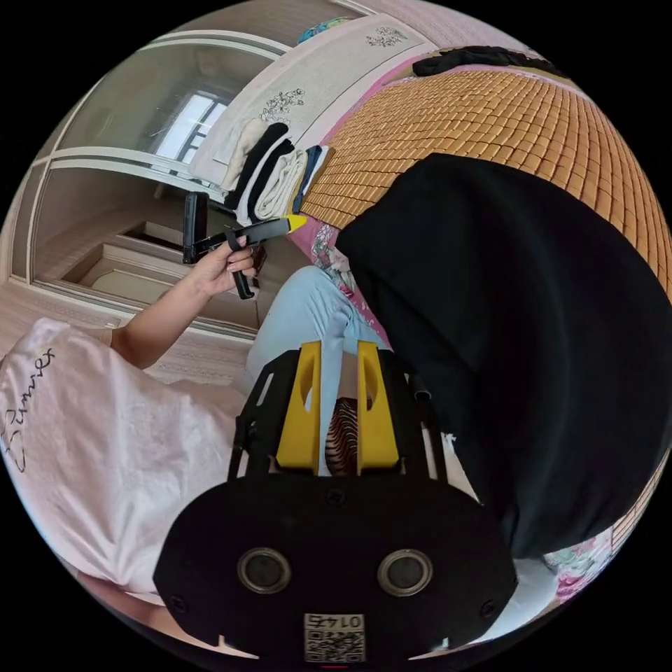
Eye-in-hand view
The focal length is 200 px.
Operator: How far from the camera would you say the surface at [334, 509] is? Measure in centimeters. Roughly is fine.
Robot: 4 centimeters
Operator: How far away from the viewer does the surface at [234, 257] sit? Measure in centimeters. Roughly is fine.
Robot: 26 centimeters
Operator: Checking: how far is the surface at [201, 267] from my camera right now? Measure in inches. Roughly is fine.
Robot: 10 inches
